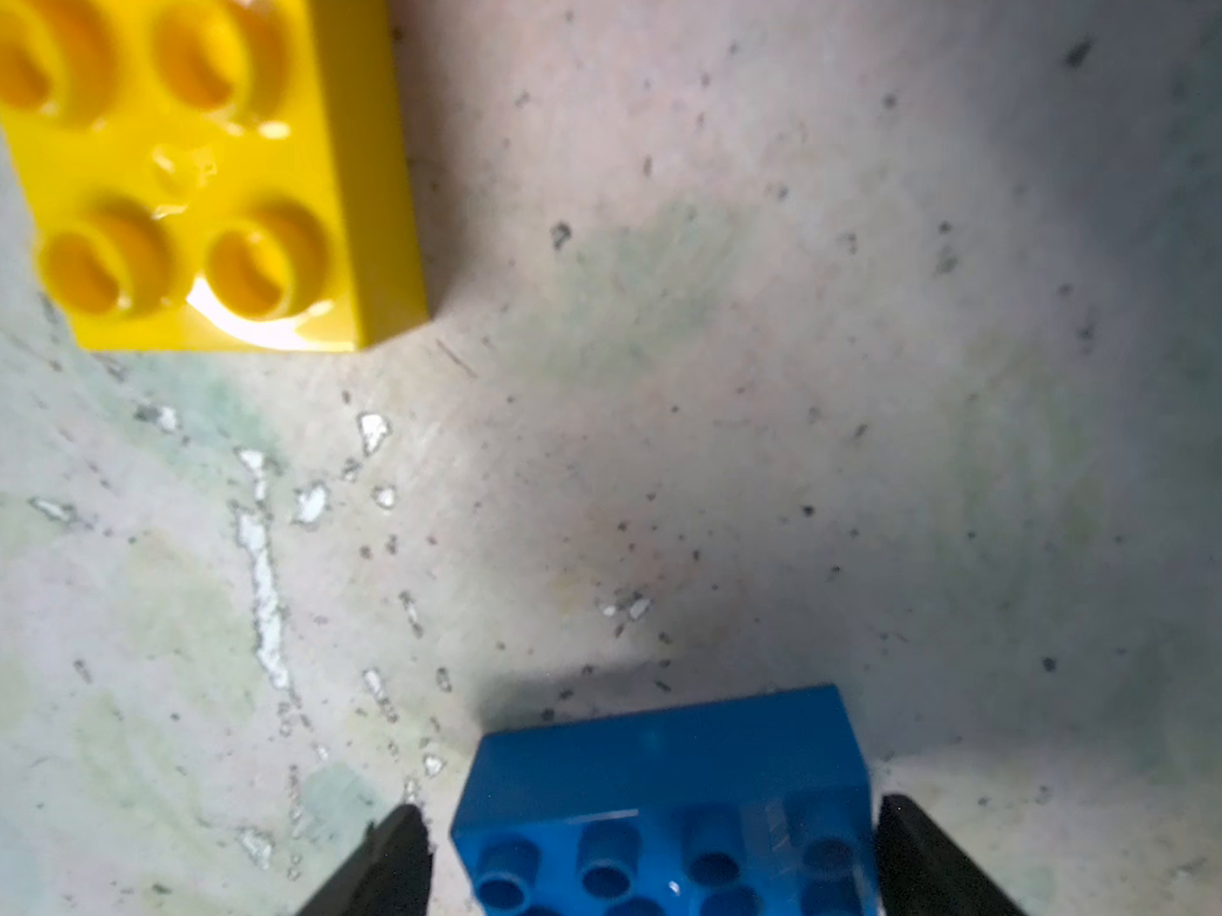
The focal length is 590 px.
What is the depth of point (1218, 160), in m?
0.07
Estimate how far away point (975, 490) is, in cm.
8.5
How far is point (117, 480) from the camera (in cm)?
9.0
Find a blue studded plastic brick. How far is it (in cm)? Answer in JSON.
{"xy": [655, 831], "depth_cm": 8.7}
